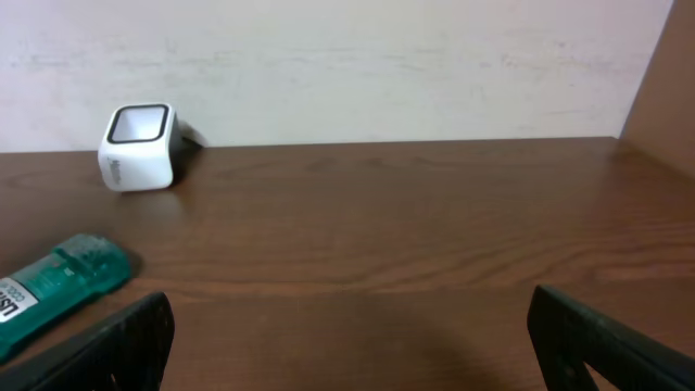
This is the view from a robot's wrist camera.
* **the scanner left or right of hand:** Left
* **L/R of the bottle w.r.t. gripper:** Left
